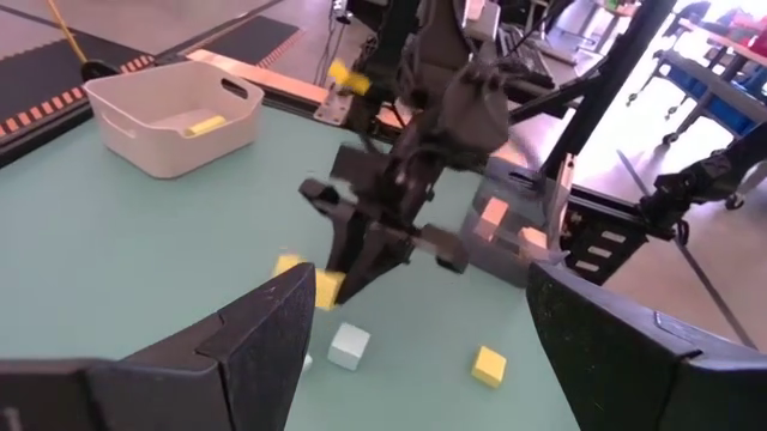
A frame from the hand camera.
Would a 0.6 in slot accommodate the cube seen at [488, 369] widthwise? No
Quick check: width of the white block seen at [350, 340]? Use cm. About 2.9 cm
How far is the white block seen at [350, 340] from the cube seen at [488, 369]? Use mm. About 148 mm
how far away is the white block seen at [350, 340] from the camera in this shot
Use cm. About 37.0 cm
